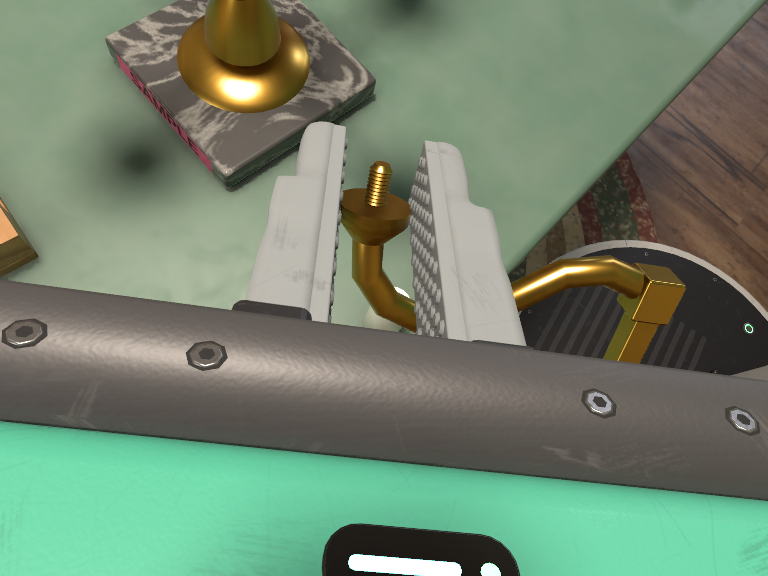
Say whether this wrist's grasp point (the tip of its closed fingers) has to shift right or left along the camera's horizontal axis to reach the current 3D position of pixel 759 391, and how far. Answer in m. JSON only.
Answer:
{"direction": "right", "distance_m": 0.055}

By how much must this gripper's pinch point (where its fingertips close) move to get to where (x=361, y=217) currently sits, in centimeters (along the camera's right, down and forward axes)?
(-0.4, 1.5, -1.2)

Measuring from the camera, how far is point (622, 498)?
6.7 centimetres

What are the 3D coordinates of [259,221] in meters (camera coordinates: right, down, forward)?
(-0.081, -0.043, 0.389)

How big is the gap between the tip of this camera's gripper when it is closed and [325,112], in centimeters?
25.8

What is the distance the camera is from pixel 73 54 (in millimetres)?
407

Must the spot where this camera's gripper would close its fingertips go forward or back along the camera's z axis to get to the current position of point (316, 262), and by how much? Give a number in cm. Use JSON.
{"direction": "back", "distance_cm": 5.2}

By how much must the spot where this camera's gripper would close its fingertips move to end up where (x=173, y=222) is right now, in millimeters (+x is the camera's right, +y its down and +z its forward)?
(-132, -8, 218)

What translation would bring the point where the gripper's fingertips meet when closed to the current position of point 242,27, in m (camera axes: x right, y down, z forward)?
(-0.083, -0.122, 0.194)

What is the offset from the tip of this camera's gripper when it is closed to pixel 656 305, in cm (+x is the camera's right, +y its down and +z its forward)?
(8.0, 3.8, 1.1)

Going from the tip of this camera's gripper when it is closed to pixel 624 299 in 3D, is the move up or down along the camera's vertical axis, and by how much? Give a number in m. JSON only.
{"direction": "down", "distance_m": 0.037}

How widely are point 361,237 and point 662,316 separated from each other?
0.302ft

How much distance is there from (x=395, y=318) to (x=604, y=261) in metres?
0.06

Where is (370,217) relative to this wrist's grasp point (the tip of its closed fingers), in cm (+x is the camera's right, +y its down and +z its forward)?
(-0.2, 1.5, -1.2)

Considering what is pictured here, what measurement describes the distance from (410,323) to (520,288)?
3.3cm

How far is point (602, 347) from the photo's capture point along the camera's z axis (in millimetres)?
987

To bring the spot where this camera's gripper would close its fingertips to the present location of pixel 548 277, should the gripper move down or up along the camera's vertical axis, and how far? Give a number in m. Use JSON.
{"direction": "down", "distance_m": 0.030}

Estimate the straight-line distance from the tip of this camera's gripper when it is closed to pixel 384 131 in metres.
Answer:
0.28

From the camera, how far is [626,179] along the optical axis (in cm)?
144.5

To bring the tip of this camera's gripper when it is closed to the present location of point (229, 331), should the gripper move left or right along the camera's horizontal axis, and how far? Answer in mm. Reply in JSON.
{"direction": "left", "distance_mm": 18}
